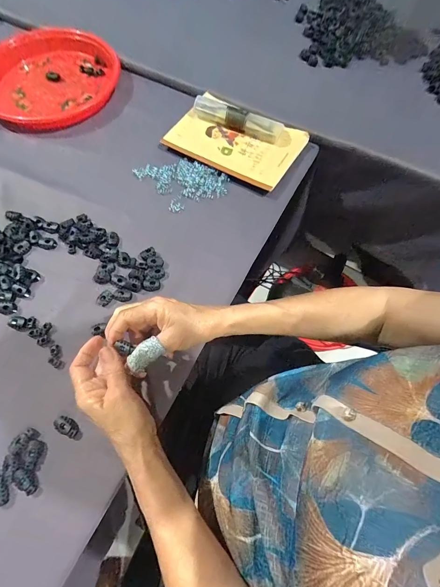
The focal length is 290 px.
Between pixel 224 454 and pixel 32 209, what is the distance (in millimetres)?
461

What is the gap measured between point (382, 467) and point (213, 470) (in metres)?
0.193

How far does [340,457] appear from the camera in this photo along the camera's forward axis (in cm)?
20.6

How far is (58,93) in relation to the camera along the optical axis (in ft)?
1.897

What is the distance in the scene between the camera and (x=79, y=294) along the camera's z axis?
0.399 metres

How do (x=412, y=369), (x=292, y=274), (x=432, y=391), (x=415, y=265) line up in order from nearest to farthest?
(x=432, y=391) < (x=412, y=369) < (x=415, y=265) < (x=292, y=274)

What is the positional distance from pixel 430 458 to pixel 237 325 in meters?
0.212

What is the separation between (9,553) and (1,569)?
13mm

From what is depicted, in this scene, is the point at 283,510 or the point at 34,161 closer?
the point at 283,510

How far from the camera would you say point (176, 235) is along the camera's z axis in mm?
484

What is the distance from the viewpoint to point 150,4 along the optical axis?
1037mm

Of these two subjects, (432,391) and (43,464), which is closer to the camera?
(432,391)

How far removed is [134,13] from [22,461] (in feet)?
4.607

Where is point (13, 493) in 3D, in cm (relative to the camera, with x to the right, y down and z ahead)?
(-21.9, 21.4, 29.6)

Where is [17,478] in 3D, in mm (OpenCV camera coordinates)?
(-217, 200, 300)

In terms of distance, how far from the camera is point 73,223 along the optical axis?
0.448m

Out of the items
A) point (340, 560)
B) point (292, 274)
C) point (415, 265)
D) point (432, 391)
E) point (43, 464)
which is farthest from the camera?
point (292, 274)

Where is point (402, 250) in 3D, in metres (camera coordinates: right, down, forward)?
(0.387, -0.089, 0.631)

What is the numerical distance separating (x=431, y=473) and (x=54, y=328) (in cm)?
40.9

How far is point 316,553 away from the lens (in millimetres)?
171

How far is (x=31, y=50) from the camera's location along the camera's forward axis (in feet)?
2.003

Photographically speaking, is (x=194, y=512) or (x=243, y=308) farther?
(x=243, y=308)

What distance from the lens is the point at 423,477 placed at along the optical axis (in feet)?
0.583
